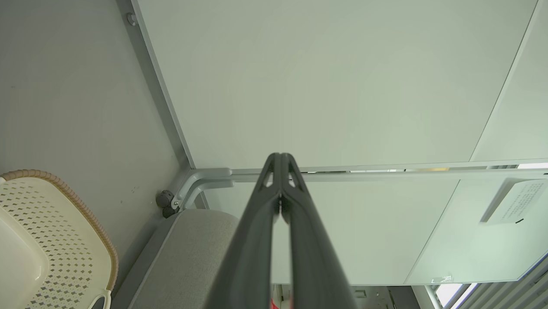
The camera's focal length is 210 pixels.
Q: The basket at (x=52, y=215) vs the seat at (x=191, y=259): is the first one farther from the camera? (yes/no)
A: no
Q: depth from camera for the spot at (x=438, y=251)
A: ~1.149 m
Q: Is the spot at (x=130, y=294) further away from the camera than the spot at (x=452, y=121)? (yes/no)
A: no
